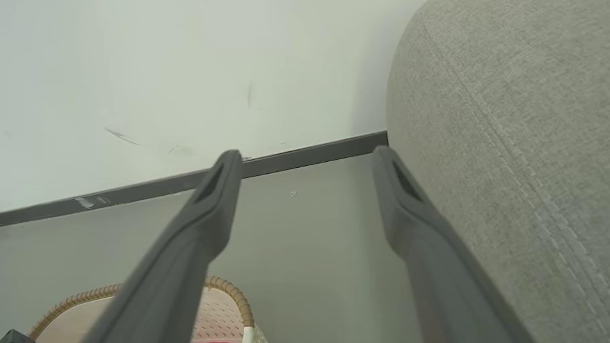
(1) what is distance of the seat at (563, 142) to the camera
Give it in centimetres.
Solution: 14.5
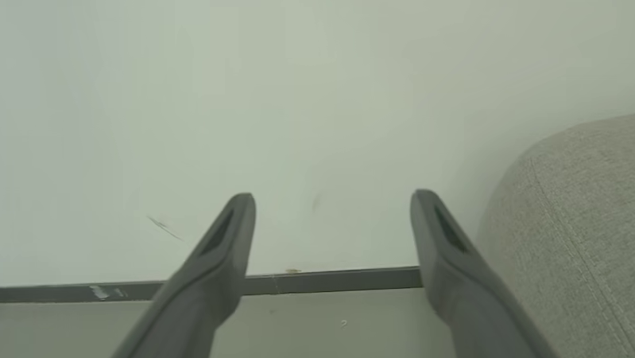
(2) what is distance of the dark baseboard at (319, 279) to the camera
Give it in centimetres.
Solution: 64.1
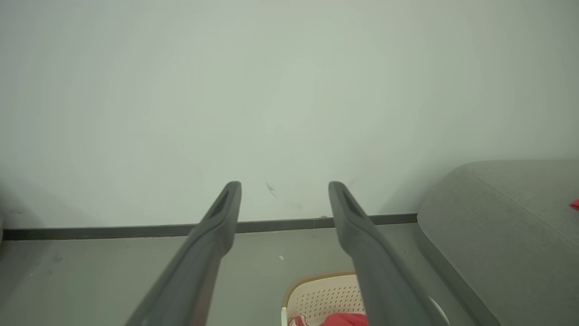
(3) what is distance of the basket at (324, 294) to the camera
Give it in centimetres.
Solution: 46.4
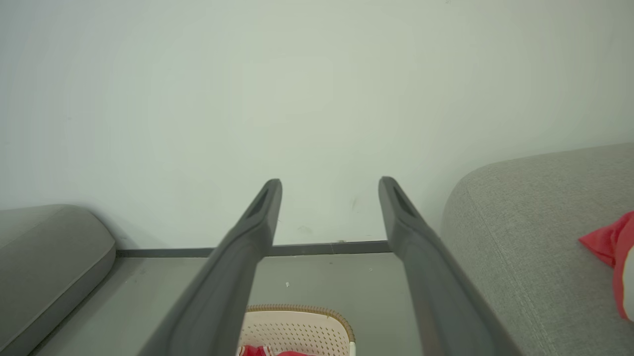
(4) what is distance of the basket at (296, 327) to the camera
Give it in centimetres.
Solution: 49.8
